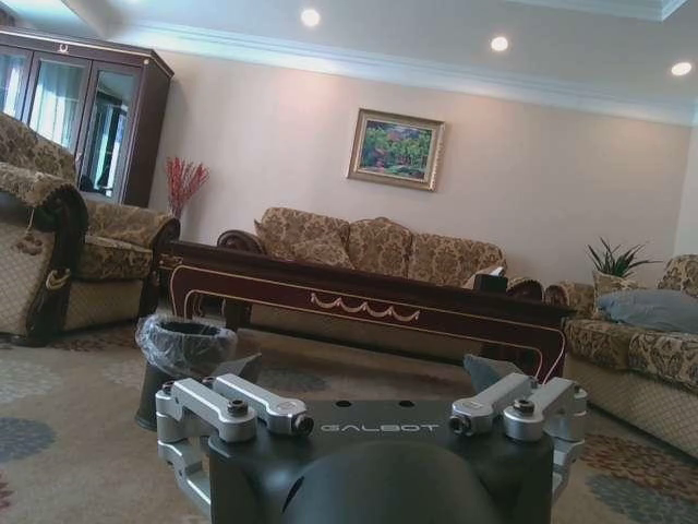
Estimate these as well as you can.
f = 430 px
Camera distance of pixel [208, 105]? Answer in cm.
I'd say 396.4 cm.
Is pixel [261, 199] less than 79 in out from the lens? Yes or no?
No.
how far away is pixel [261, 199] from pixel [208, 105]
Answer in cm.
Close to 101.3 cm.
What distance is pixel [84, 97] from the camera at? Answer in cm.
Around 358.0 cm.
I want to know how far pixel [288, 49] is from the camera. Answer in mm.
The camera is 3929 mm from pixel [288, 49].
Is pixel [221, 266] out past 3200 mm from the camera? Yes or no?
No.
